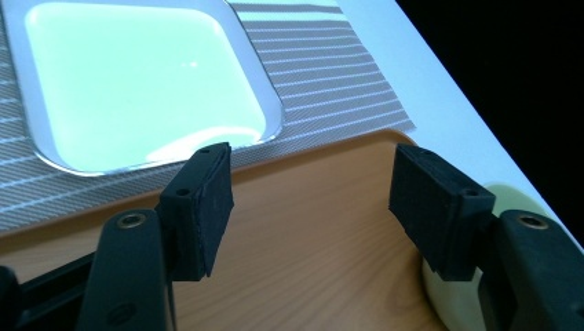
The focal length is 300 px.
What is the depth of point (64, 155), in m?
0.16
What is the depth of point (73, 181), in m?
0.16
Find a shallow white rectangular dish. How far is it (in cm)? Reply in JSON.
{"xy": [145, 84], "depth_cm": 20.1}
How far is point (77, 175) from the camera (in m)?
0.16
